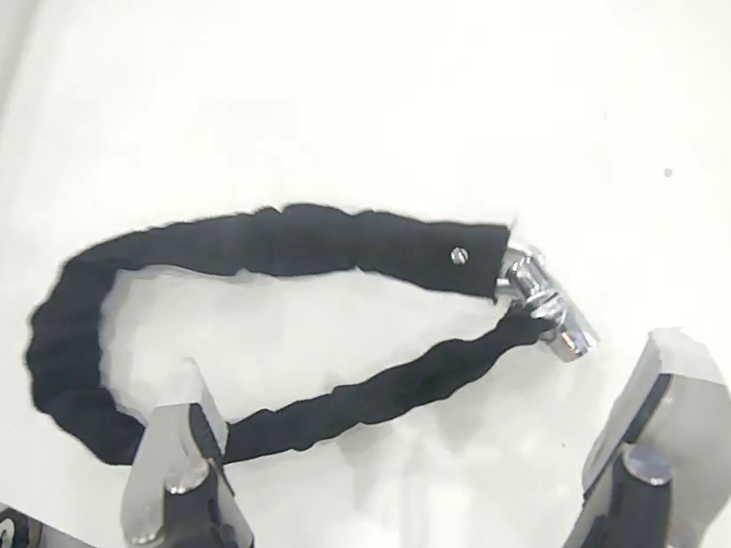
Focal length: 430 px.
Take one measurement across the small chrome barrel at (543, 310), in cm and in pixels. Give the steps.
Real size ~ 5.5 cm
Endpoints: (504, 256), (579, 358)
Apparent size = sqrt((579 - 504)**2 + (358 - 256)**2) = 127 px
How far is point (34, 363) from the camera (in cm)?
20.6
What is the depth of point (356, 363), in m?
0.212
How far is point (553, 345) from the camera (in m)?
0.193
